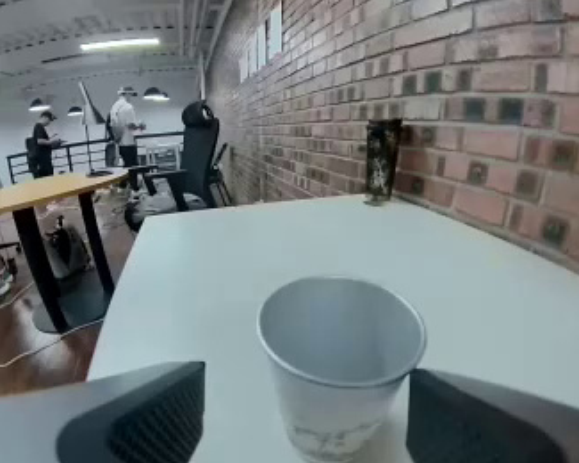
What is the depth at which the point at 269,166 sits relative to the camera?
1710 millimetres

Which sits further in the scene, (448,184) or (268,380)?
(448,184)

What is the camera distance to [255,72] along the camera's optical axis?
1.76 meters

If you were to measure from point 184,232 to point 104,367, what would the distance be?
0.972 feet

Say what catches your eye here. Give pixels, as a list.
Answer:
- cup (342, 364)

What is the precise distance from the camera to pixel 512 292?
256 millimetres

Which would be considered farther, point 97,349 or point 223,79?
point 223,79

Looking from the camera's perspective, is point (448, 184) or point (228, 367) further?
point (448, 184)

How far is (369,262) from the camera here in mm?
345

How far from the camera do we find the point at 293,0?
106.2 cm

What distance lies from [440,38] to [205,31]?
4.27m

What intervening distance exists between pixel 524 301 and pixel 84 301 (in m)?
2.00

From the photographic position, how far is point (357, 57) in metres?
0.73

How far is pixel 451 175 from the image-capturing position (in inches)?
19.67

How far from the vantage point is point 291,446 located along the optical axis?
0.429ft

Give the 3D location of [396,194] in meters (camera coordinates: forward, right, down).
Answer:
(0.670, 0.281, -0.097)

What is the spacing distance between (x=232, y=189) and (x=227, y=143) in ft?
1.84

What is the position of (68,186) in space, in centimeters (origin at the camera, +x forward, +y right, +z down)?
(107.1, -103.5, -21.3)
